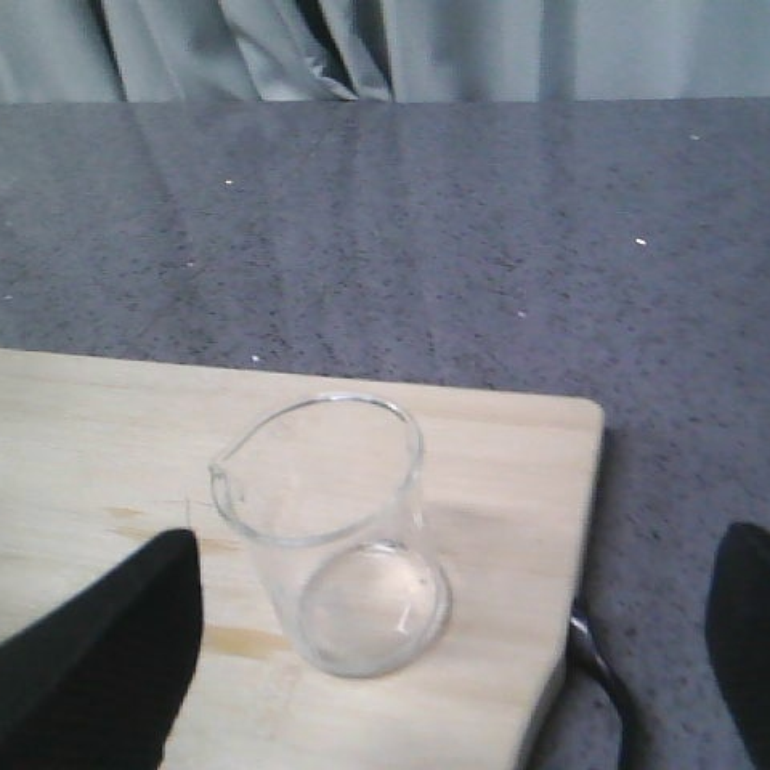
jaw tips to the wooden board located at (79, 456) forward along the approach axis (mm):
160
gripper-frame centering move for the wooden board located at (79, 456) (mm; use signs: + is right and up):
[-139, -59]
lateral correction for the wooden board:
left
